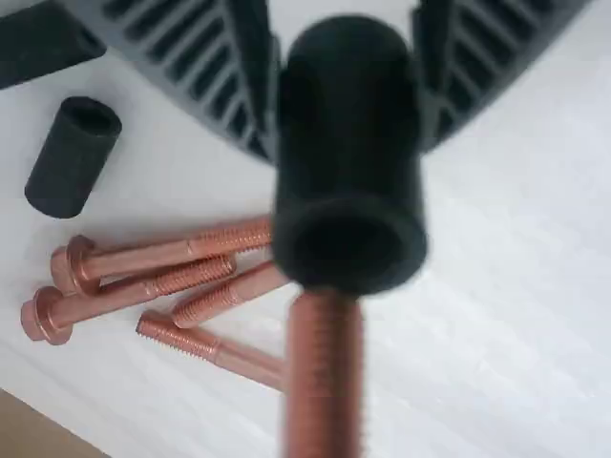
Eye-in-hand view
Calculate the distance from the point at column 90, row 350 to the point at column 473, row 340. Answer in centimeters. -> around 22.6 cm
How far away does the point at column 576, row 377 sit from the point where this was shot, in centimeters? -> around 21.7 cm
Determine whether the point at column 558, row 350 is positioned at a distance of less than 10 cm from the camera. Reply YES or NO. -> NO
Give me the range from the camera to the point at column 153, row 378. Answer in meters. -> around 0.251 m
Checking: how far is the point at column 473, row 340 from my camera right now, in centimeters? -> around 23.6 cm
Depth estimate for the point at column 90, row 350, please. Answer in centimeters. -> around 26.8 cm
